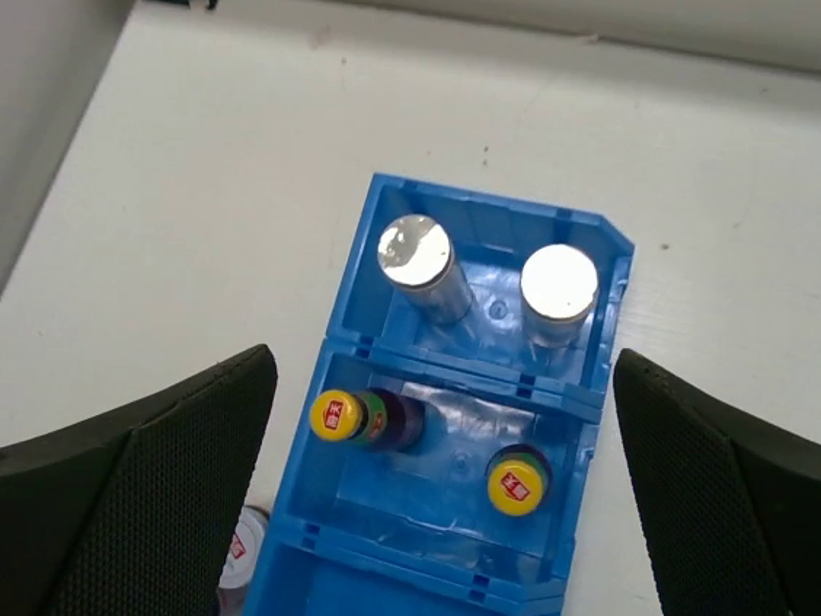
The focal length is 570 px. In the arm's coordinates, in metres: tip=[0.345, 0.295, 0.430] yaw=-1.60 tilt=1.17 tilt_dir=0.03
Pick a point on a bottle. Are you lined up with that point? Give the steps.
Bottle: pixel (380, 420)
Going straight down, the gripper lands at: (519, 432)
Error right in the image ≈ -0.097 m
Error up in the image ≈ 0.003 m
Image right, in the arm's axes = (cos(yaw), sin(yaw)) = (cos(-1.60), sin(-1.60)) = (-0.029, -1.000)
Image up, in the arm's axes = (-sin(yaw), cos(yaw)) = (1.000, -0.029)
Move = error right × image right + error up × image up = -0.097 × (-0.029, -1.000) + 0.003 × (1.000, -0.029) = (0.006, 0.097) m
Goal = tip + move = (0.345, 0.295) + (0.006, 0.097) = (0.351, 0.392) m
Distance to move = √(0.006² + 0.097²) = 0.097 m
Lined up (within 0.02 m)? 0.097 ≥ 0.02, so no
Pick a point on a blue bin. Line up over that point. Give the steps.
Blue bin: pixel (389, 543)
Going straight down, the gripper lands at: (519, 432)
Error right in the image ≈ -0.096 m
Error up in the image ≈ -0.089 m
Image right, in the arm's axes = (cos(yaw), sin(yaw)) = (cos(-1.60), sin(-1.60)) = (-0.029, -1.000)
Image up, in the arm's axes = (-sin(yaw), cos(yaw)) = (1.000, -0.029)
Move = error right × image right + error up × image up = -0.096 × (-0.029, -1.000) + (-0.089) × (1.000, -0.029) = (-0.086, 0.099) m
Goal = tip + move = (0.345, 0.295) + (-0.086, 0.099) = (0.259, 0.394) m
Distance to move = √((-0.086)² + 0.099²) = 0.131 m
Lined up to begin with (within 0.02 m)? 0.131 ≥ 0.02, so no
